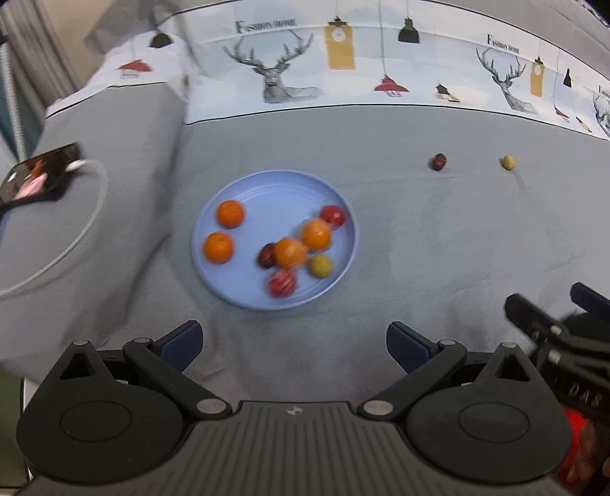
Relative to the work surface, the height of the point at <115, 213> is 112 millimeters.
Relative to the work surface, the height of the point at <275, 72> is 32 millimeters.
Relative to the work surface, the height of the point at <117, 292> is 87 millimeters.
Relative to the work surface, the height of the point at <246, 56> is 72 millimeters.
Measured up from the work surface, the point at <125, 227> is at 98 millimeters.
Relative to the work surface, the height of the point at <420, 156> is 0 millimeters.
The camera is 299 millimeters above the work surface.
